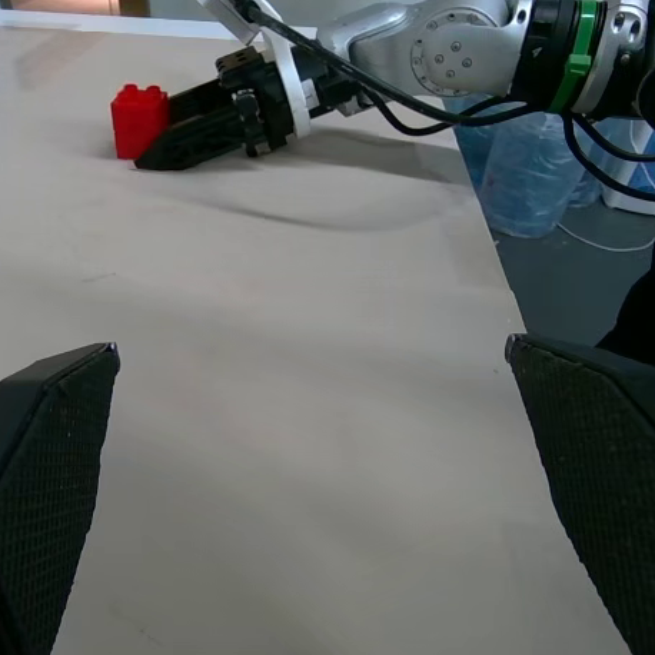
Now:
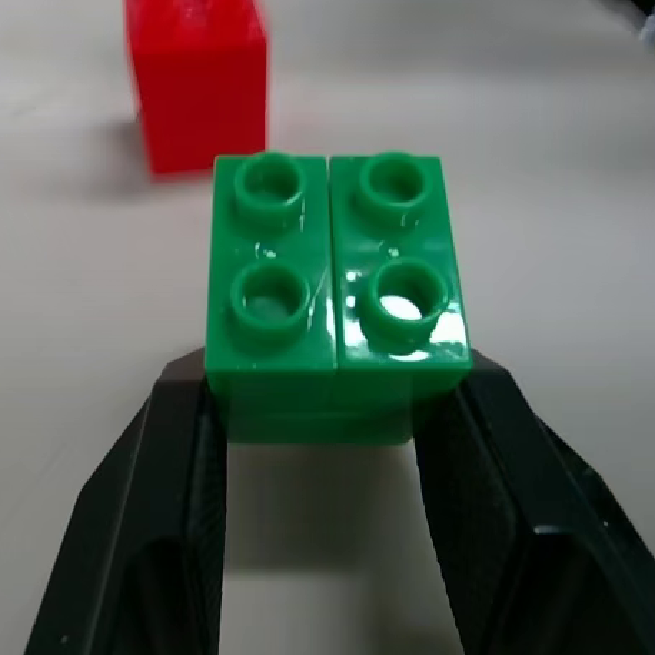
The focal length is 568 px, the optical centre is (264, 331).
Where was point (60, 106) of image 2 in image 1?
[115, 288]
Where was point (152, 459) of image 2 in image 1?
on the gripper
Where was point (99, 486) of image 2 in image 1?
on the gripper
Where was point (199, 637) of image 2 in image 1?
on the gripper
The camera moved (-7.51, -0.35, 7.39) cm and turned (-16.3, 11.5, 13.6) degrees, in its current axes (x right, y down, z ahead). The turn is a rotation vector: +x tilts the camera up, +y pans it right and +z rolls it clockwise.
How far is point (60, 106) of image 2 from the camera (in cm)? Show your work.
Same point in image 1: (115, 288)
Lens distortion: small
With the camera's turn undone = (115, 288) rotated by (16.3, -11.5, -13.6) degrees = (-56, 165)
Disparity in x = -56 − 60 = -116 px
Pixels from centre = -56 − 264 = -320 px
Depth = (focal length × move right − pixels from centre × move ahead) ÷ disparity = (568 × (-7.51) − (-320) × 7.39) ÷ (-116) = (-4265.68 − (-2364.8)) ÷ (-116) = -1900.88 ÷ (-116) = 16.4 cm
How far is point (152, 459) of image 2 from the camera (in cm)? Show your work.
Same point in image 1: it moves with the camera, so can't triangulate
Estimated depth ≈ 6.8 cm
